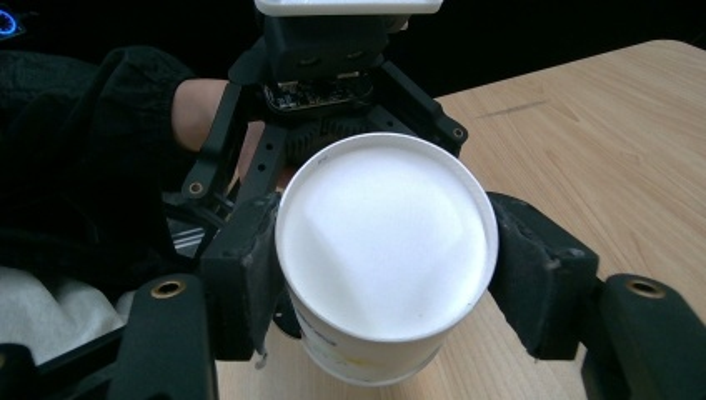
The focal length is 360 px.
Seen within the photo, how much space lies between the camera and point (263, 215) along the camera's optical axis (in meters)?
0.085

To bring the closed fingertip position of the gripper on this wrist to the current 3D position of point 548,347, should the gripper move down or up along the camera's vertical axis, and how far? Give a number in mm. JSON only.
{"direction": "down", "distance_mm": 24}

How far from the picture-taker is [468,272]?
0.082 m

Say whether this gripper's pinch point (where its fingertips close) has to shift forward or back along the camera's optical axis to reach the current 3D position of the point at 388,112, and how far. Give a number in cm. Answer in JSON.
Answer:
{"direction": "forward", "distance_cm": 5.2}

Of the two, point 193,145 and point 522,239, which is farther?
point 193,145

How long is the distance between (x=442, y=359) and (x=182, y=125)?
0.808 feet

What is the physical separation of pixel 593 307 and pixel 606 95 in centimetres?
44.0

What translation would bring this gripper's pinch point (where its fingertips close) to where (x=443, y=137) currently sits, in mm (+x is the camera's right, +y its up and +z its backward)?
(34, 35, -56)

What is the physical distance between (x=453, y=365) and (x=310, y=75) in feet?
0.647

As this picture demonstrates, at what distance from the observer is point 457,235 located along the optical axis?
0.086m

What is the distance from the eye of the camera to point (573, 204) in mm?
307

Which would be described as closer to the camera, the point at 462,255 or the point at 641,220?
the point at 462,255

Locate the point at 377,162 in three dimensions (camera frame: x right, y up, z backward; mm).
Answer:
(7, 10, -94)

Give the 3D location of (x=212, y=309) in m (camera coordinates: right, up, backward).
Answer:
(-0.027, -0.021, -0.070)

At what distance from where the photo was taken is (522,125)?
40.1cm

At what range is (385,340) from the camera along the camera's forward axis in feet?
0.239

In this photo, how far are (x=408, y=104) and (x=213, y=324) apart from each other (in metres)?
0.132

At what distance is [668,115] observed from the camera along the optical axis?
1.187 feet

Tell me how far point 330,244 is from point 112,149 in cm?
27.0

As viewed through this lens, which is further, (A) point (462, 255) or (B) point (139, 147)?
(B) point (139, 147)

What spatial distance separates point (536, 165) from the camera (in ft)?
1.146

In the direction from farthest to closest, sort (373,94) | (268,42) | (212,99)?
(212,99)
(373,94)
(268,42)

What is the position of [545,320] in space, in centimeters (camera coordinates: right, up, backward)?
(3.9, -2.4, -7.2)

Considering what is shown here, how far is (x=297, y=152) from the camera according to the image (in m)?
0.164

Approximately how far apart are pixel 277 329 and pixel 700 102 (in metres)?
0.465

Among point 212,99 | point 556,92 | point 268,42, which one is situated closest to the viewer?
point 268,42

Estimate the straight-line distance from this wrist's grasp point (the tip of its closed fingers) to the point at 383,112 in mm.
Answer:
69
